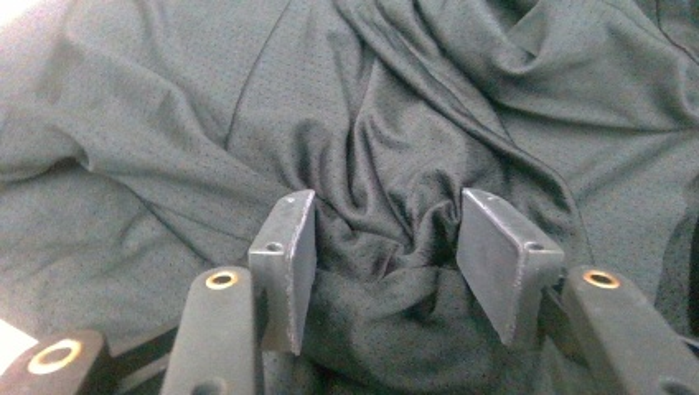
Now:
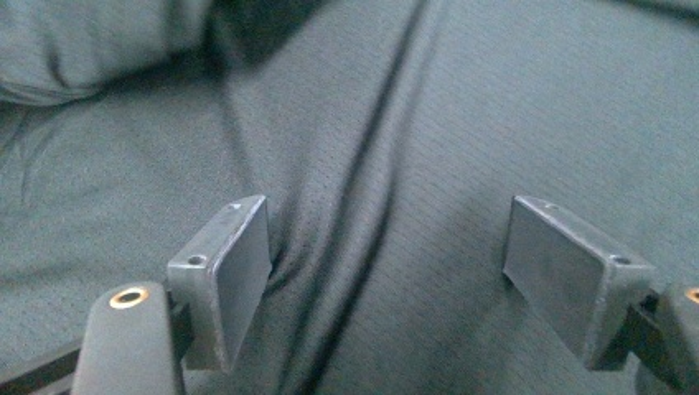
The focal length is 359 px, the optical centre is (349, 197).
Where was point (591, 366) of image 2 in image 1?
on the gripper
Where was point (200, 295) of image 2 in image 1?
moved
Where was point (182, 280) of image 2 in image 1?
on the gripper
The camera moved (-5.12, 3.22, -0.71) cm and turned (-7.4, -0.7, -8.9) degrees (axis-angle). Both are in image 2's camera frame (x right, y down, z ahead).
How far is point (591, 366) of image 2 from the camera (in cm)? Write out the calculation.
In image 1: it moves with the camera, so can't triangulate
Estimated depth ≈ 7.2 cm
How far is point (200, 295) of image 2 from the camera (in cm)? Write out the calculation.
In image 1: it moved, so can't triangulate
Estimated depth ≈ 6.7 cm
